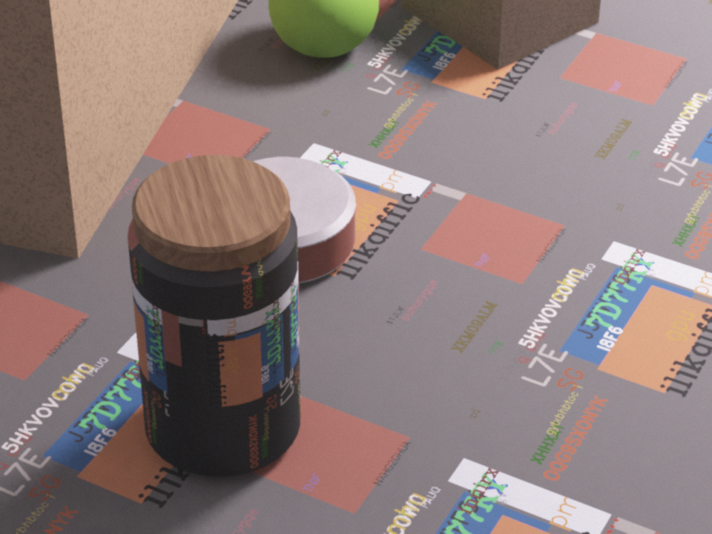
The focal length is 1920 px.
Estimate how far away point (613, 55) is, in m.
1.294
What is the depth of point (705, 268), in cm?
112.3
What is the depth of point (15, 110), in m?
1.068
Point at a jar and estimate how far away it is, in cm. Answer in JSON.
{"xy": [216, 314], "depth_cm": 91.3}
